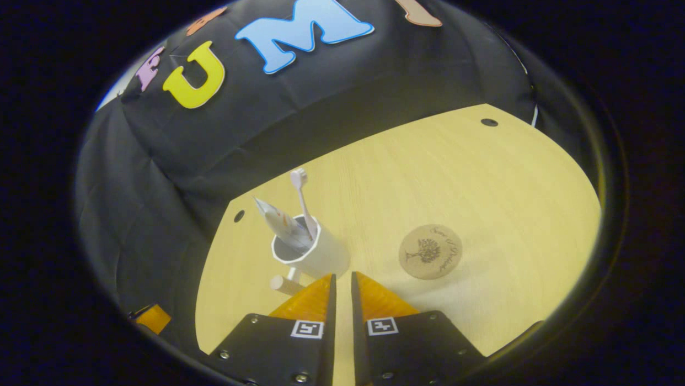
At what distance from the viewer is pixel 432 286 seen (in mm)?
186

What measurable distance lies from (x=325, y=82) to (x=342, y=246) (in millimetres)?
484

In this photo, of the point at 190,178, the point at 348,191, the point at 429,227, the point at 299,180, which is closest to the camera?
the point at 299,180

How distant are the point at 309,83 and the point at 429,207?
0.474 metres

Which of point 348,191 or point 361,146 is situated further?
point 361,146

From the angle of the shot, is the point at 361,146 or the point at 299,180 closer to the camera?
the point at 299,180

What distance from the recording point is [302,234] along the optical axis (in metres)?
0.233

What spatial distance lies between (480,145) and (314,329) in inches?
18.84

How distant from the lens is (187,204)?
631 millimetres

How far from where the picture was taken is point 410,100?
18.71 inches

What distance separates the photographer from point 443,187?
30.1 cm

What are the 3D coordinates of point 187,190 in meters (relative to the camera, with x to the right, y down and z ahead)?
(-0.706, -0.038, 0.612)

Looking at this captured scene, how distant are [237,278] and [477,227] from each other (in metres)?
0.517

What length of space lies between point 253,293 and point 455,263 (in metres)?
0.393

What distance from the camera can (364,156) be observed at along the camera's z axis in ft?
1.629

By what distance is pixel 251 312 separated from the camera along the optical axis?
0.875 feet

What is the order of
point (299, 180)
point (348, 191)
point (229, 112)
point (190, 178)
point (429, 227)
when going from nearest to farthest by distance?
point (299, 180), point (429, 227), point (348, 191), point (229, 112), point (190, 178)

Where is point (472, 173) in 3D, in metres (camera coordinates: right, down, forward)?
(0.253, -0.051, 0.287)

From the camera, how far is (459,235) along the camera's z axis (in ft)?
0.726

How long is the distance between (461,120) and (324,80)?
42.6cm

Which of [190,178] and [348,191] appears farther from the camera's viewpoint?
[190,178]

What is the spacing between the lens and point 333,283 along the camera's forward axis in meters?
0.123

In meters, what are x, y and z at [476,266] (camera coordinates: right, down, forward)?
(0.181, 0.102, 0.174)
